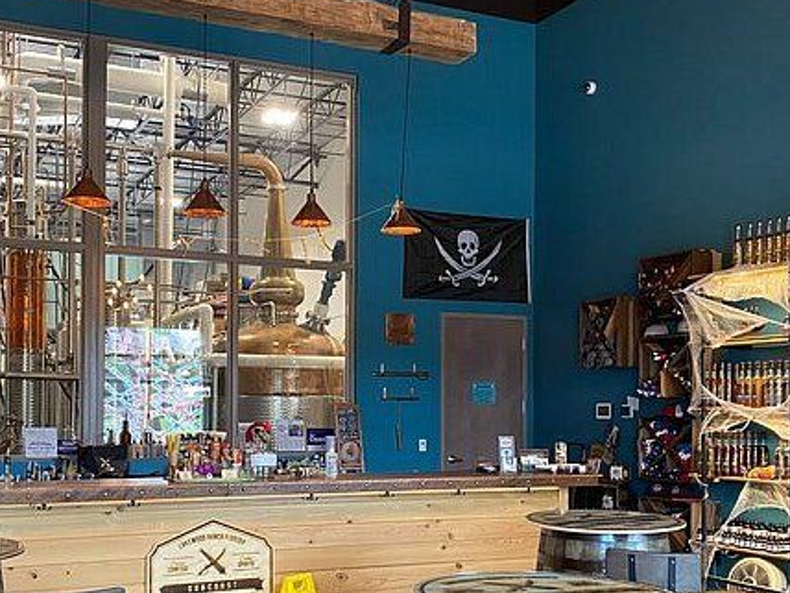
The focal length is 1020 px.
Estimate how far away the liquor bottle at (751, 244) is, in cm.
725.2
